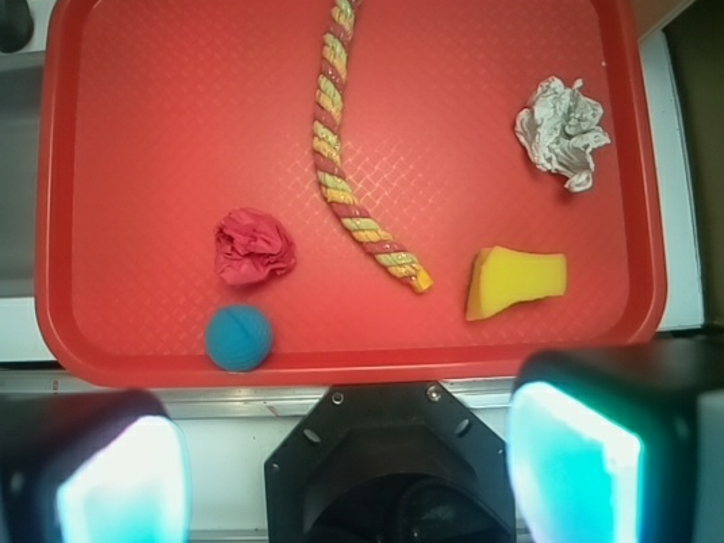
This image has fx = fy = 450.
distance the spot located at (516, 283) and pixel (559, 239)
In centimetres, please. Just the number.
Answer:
4.9
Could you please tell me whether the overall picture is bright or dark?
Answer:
Bright and evenly lit
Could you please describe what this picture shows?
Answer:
A red tray seen from above holds a twisted multicoloured rope-like item, crumpled white and red pieces of paper, a blue ball and a yellow wedge-like block, with gripper parts at the bottom edge.
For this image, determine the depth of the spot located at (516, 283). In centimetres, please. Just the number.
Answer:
28.7
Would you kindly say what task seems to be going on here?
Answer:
A robot gripper seems to be positioned to pick up small objects.
